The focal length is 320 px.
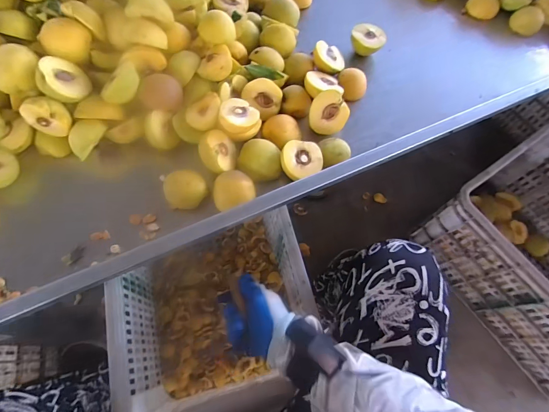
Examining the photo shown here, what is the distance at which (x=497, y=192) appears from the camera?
0.979 m

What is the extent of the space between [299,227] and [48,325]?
627 mm

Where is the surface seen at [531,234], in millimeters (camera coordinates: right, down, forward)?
(754, 83, 943)

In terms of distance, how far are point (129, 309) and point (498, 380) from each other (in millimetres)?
906

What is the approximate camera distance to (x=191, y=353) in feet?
2.371

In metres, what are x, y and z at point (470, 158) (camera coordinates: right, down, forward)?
(0.609, -0.148, 0.993)

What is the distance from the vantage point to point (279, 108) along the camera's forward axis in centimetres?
53.6

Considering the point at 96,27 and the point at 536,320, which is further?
the point at 536,320

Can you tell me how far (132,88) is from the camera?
473 millimetres

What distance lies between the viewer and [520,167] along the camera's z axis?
895 mm

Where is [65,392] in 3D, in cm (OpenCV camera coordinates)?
(-30.8, 27.4, 45.9)

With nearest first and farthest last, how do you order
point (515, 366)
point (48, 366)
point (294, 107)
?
point (294, 107) → point (48, 366) → point (515, 366)

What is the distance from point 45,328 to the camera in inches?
25.58

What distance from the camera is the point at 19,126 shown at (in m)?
0.490

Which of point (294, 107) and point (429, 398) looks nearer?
point (429, 398)

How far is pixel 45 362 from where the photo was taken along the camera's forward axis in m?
0.671

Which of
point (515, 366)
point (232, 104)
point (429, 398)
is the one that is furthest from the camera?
point (515, 366)

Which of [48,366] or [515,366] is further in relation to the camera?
[515,366]

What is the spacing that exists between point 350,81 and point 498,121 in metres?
0.776

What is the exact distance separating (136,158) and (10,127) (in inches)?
7.31

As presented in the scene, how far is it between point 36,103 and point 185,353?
0.573 meters

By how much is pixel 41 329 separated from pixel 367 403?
0.657 m

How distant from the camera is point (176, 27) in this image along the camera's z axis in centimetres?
50.3
